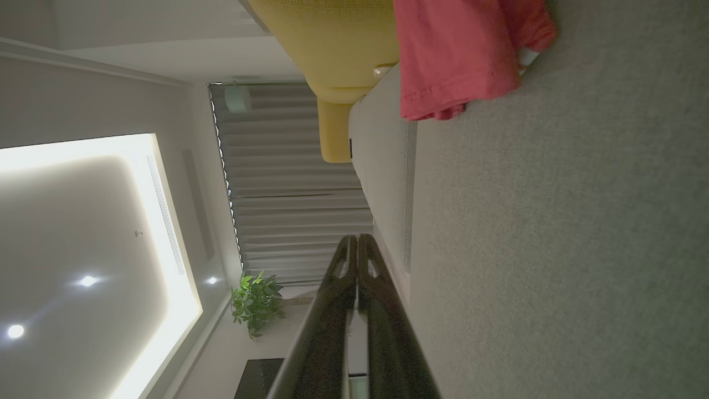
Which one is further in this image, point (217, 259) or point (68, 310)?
point (217, 259)

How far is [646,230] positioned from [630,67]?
0.064 m

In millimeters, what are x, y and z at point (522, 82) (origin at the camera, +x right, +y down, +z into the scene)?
(99, -82, 158)

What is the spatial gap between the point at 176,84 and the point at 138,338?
284.1cm

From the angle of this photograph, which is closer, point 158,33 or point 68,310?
point 158,33

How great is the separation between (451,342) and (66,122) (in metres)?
2.845

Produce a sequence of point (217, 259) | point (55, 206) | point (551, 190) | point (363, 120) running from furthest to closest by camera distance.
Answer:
1. point (217, 259)
2. point (55, 206)
3. point (363, 120)
4. point (551, 190)

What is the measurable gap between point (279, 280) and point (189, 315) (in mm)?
1425

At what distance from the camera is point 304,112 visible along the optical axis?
3.674m

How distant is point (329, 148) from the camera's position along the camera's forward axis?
2.945 meters

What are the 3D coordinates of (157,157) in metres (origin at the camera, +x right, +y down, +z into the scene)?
(-2.074, -0.669, 2.812)

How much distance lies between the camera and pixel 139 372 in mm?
2473

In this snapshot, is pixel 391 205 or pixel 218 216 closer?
pixel 391 205

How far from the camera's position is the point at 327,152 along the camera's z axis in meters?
2.966

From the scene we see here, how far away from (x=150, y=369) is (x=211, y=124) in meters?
2.958

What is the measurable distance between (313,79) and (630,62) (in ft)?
4.495

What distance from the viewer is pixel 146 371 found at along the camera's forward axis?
2.530 m

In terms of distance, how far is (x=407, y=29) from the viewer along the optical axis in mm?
201

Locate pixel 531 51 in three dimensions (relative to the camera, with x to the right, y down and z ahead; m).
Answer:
(0.093, -0.090, 0.140)

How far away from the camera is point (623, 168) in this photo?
0.107m

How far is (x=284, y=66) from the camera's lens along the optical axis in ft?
8.283

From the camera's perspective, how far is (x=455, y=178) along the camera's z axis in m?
0.247

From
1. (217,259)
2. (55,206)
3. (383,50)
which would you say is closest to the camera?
(383,50)
